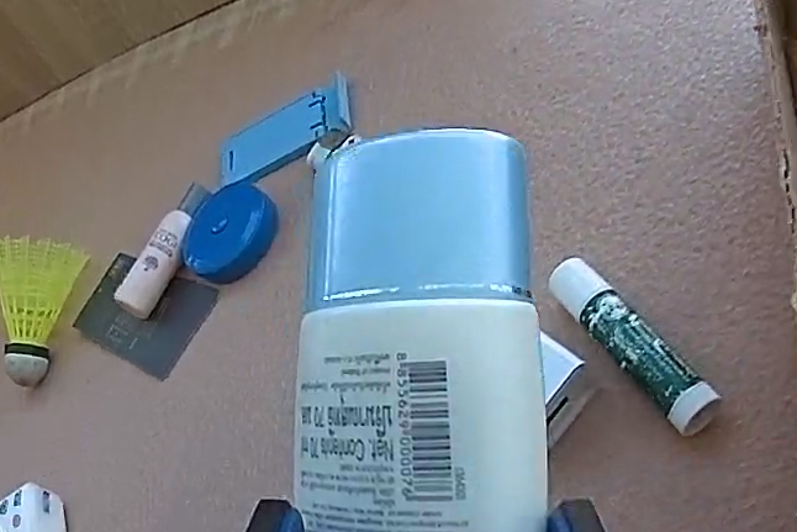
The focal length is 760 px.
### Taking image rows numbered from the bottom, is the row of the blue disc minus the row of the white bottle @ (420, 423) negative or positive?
positive

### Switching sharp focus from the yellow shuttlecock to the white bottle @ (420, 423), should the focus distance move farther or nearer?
nearer

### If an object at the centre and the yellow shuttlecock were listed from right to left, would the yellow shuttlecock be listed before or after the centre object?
after

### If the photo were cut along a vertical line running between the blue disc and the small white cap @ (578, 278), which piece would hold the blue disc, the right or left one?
left

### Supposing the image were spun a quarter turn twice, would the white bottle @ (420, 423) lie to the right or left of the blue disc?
left

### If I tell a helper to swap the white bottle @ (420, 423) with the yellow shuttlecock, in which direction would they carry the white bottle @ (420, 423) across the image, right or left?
left

